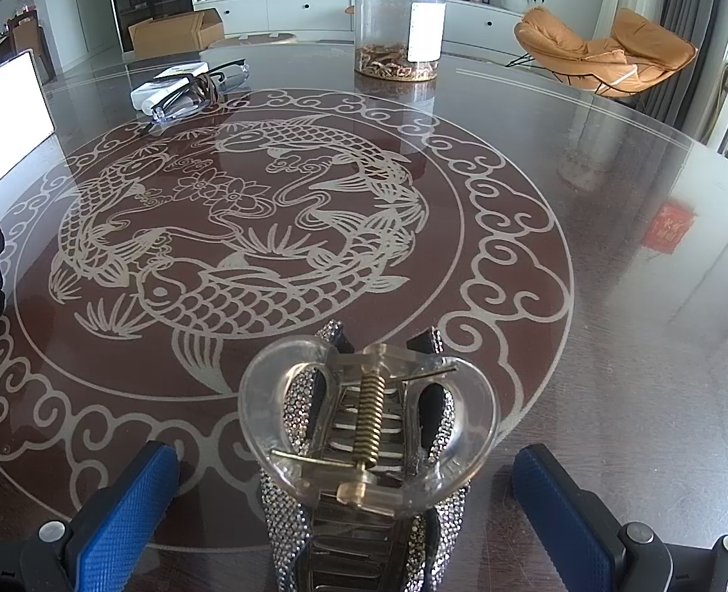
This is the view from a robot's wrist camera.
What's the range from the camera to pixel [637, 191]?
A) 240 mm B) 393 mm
A)

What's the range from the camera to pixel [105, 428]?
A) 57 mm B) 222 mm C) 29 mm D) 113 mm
D)

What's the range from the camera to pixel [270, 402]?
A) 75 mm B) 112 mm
A)

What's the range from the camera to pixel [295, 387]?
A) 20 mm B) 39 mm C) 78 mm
C)

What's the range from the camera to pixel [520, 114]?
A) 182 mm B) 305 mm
B)

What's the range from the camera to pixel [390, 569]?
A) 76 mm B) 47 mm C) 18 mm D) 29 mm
A)

